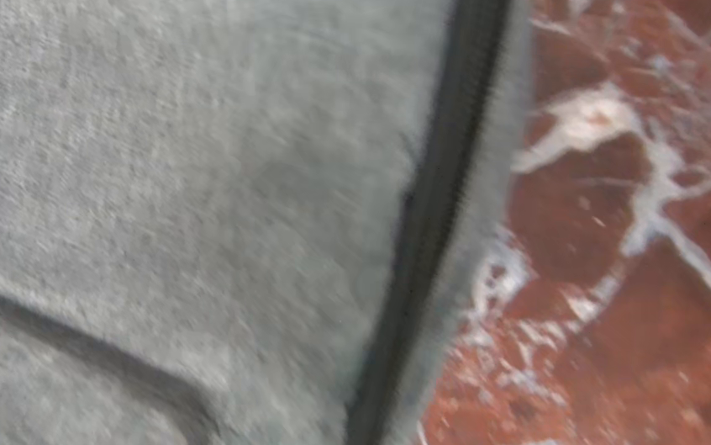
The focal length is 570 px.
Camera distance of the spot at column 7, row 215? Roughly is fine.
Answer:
about 144 mm
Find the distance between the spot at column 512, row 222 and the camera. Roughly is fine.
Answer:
about 212 mm
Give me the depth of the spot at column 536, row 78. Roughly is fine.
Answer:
about 217 mm
